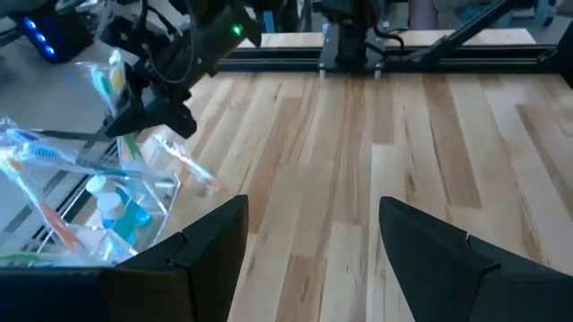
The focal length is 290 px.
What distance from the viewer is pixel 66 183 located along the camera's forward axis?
42.6cm

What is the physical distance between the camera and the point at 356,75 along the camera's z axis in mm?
572

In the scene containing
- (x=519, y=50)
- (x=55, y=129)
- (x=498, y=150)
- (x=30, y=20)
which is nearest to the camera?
(x=498, y=150)

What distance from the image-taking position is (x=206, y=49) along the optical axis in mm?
302

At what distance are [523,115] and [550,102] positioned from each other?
59 millimetres

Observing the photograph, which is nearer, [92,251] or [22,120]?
[92,251]

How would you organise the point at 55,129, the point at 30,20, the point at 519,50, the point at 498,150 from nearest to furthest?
the point at 498,150
the point at 519,50
the point at 55,129
the point at 30,20

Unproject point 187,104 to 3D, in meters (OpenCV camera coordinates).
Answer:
(-0.200, -0.118, 0.574)

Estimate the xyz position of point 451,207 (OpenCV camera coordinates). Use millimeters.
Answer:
(198, 54, 349)

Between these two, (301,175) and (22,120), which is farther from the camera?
(22,120)

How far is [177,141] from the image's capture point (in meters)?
0.495

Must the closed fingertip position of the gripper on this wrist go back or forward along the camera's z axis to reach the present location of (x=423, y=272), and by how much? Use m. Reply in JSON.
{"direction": "back", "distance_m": 0.032}

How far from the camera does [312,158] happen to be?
17.07 inches

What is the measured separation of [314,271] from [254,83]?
1.338ft

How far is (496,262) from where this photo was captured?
2.37 inches

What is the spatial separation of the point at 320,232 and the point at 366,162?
13.1cm

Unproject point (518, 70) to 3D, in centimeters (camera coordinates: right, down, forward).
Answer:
(40.9, -16.6, 50.9)

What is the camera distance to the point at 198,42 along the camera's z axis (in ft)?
0.965

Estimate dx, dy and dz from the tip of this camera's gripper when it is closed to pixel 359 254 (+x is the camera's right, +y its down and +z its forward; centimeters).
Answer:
(7.0, 8.3, 21.5)

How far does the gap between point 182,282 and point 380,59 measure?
580mm

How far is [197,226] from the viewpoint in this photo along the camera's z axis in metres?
0.079

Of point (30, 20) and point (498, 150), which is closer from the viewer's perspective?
point (498, 150)

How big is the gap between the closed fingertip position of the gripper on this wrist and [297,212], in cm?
26.6

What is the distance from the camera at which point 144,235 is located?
0.370 metres

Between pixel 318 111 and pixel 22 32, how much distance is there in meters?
3.373

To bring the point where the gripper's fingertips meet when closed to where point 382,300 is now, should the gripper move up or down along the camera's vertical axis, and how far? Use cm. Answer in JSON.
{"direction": "down", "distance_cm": 11.8}

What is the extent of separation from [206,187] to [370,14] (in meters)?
0.398
